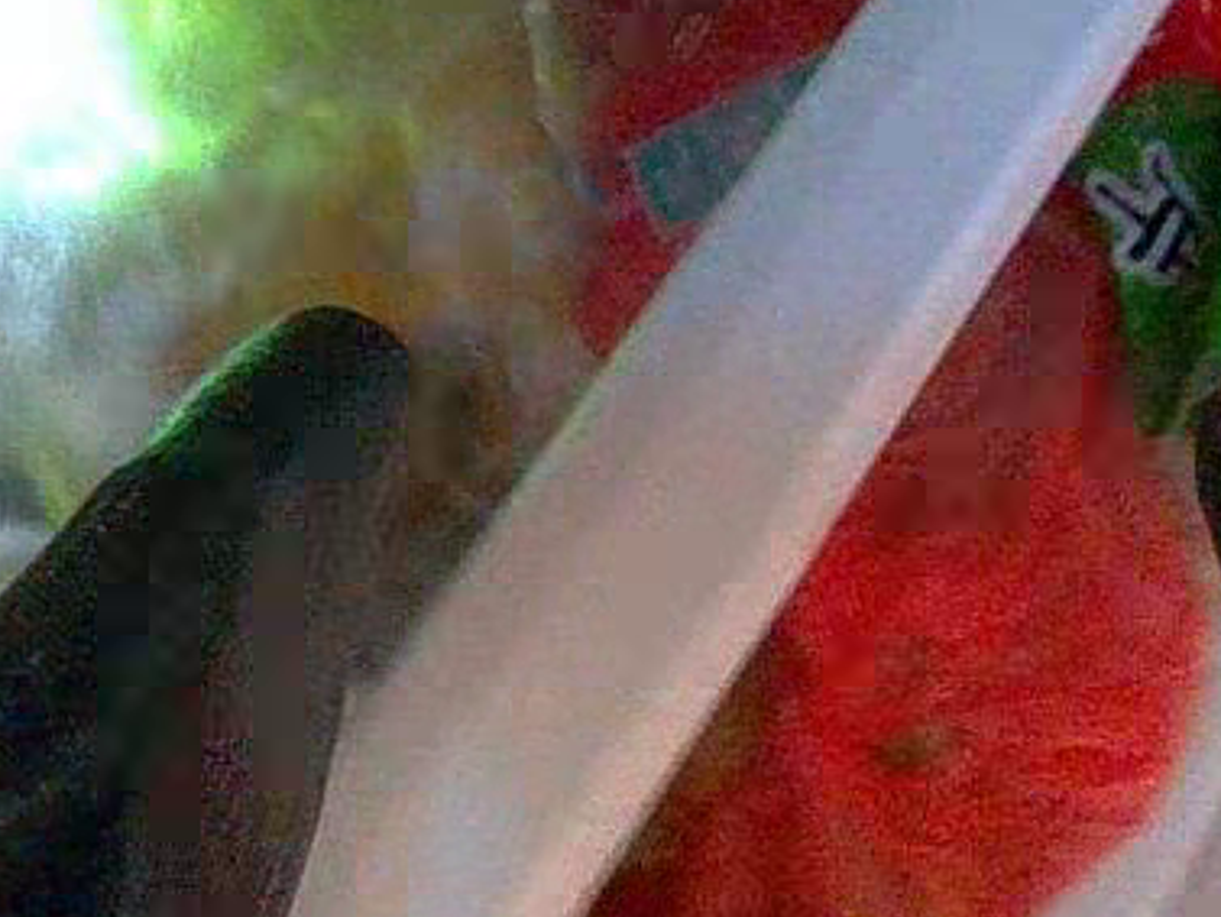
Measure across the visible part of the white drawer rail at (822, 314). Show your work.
Real size ~ 2.6 cm
Edge pixels: (700, 236), (924, 379)
Size in the image = sqrt((924 - 700)**2 + (379 - 236)**2) = 266 px
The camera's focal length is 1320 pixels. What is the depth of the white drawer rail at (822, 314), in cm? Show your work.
Depth = focal length * real size / size in the image = 1320 * 2.6 / 266 = 12.9 cm
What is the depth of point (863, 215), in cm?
12.9
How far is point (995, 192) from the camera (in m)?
0.127
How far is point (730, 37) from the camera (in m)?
0.213
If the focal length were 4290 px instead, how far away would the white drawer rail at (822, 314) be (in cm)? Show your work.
Depth = focal length * real size / size in the image = 4290 * 2.6 / 266 = 41.9 cm
